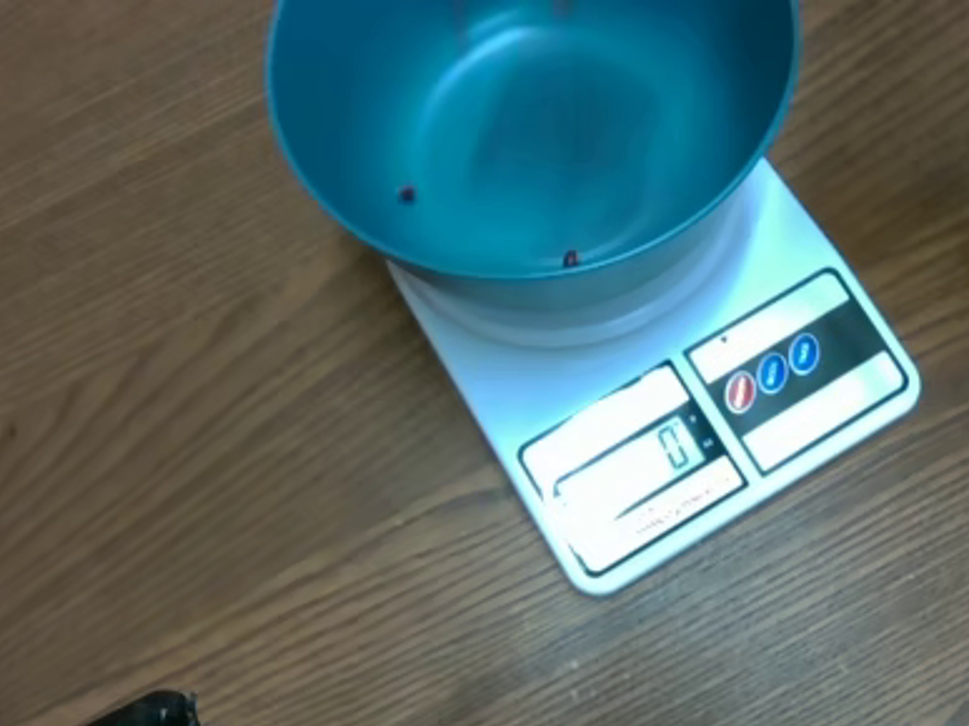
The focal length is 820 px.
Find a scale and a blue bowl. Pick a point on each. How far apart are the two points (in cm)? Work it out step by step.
Scale: at (662, 401), depth ≈ 30.6 cm
Blue bowl: at (517, 136), depth ≈ 31.4 cm
Difference across the image ≈ 11.7 cm
Depth difference = 31.4 - 30.6 = 0.8 cm
Straight-line distance = sqrt(difference across the image^2 + depth difference^2) = sqrt(11.7^2 + 0.8^2) = 11.7 cm
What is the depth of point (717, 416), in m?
0.30
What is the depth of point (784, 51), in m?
0.25
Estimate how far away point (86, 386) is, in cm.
34.7
